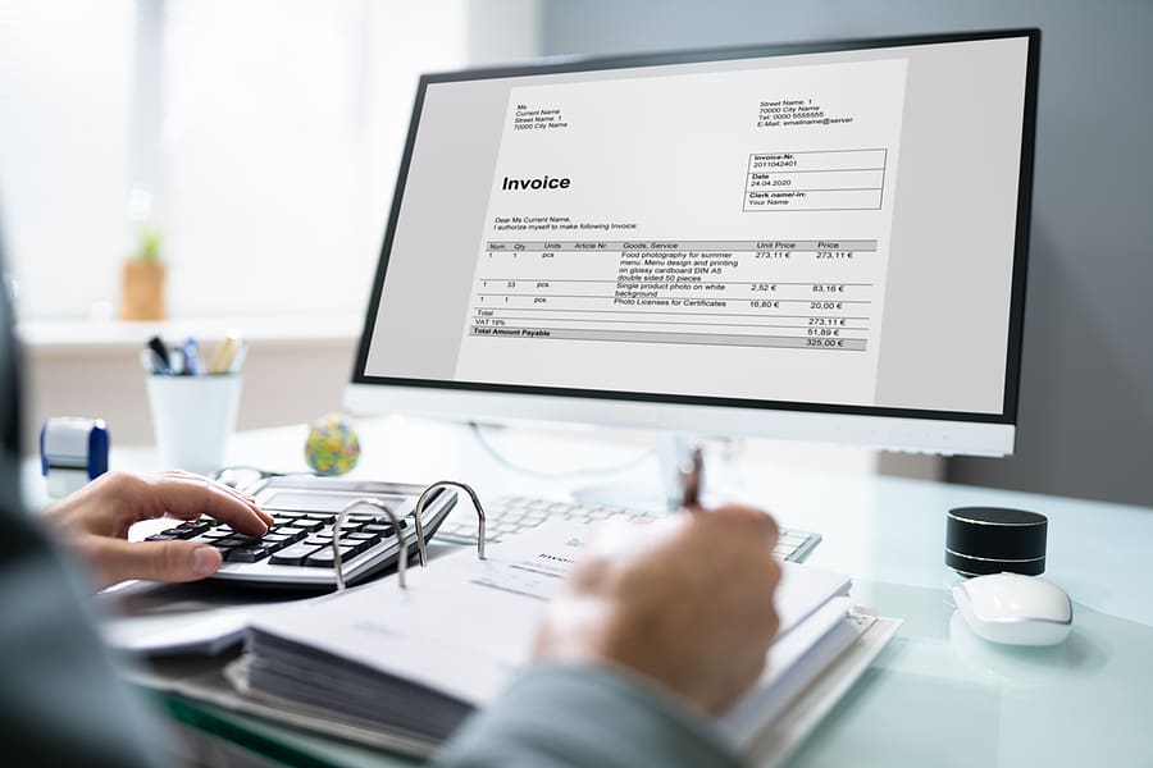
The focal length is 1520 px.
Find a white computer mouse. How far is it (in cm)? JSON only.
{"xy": [1015, 608], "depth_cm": 106.8}
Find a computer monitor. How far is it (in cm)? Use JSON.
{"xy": [720, 245], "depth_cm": 128.1}
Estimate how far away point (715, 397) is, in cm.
126.0
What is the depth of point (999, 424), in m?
1.163
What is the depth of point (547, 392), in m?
1.312
